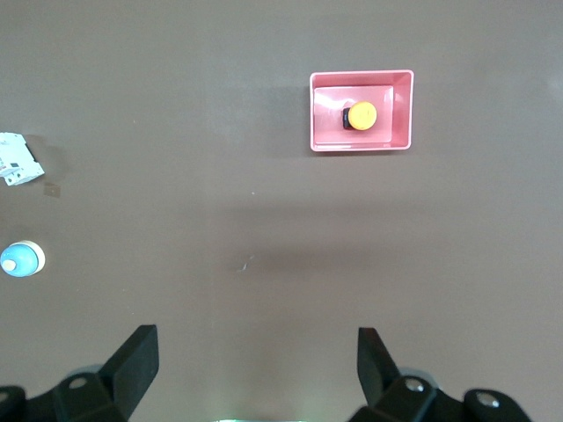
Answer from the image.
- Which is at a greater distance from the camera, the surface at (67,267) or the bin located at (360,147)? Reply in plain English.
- As for the surface at (67,267) and the bin located at (360,147), the farther away is the surface at (67,267).
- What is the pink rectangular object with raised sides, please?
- An open tray
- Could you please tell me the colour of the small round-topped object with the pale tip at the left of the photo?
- It is light blue and white.
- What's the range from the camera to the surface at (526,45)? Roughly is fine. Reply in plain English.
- By my estimate, the surface at (526,45) is 521mm from the camera.
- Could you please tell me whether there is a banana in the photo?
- No, there is no banana in view.
